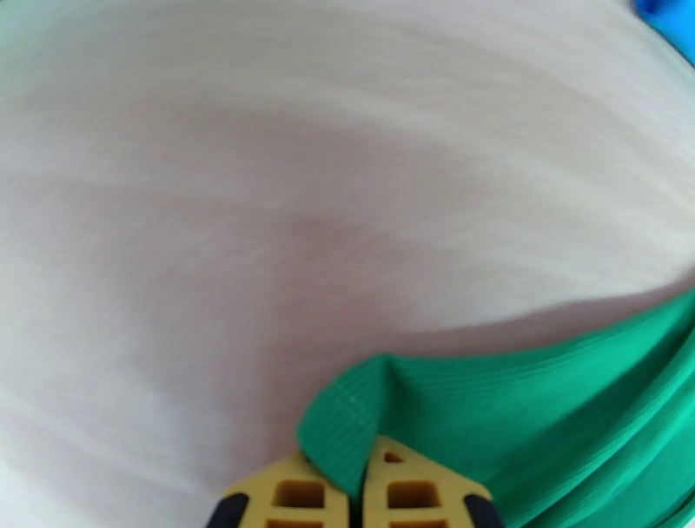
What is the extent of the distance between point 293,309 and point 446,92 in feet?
0.232

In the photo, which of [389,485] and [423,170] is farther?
[423,170]

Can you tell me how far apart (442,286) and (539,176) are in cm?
4.4

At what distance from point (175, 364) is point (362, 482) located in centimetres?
5.7

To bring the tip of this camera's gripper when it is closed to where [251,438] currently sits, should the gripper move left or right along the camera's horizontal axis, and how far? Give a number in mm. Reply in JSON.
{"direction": "left", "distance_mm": 30}

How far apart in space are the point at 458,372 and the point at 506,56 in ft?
0.310

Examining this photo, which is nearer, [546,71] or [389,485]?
[389,485]

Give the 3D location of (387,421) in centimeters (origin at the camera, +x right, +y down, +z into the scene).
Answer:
(0.9, 3.9, 9.0)

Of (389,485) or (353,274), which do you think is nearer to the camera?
(389,485)

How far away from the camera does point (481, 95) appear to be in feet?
0.294

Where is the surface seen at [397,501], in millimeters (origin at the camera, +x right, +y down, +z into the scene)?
(10, 53, 70)

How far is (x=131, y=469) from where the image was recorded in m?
0.088

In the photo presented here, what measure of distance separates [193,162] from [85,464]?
112 millimetres

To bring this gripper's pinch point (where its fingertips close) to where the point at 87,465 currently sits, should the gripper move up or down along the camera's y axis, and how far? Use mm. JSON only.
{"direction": "down", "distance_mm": 21}

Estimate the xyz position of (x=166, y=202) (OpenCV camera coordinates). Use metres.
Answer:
(-0.048, -0.018, 0.085)

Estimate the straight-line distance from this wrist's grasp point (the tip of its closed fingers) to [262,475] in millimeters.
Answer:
32

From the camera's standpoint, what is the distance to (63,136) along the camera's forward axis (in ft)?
0.261

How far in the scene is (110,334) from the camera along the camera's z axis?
85 millimetres

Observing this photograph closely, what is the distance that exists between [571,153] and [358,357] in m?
0.088

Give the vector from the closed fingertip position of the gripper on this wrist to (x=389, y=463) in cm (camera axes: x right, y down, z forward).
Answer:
(0.6, -0.4, -1.4)

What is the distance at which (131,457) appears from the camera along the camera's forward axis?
0.289 ft

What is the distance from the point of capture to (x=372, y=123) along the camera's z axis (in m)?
0.088

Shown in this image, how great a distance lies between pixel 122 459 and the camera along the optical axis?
8.8 centimetres

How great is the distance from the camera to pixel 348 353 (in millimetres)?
91

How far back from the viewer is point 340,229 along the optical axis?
89 millimetres
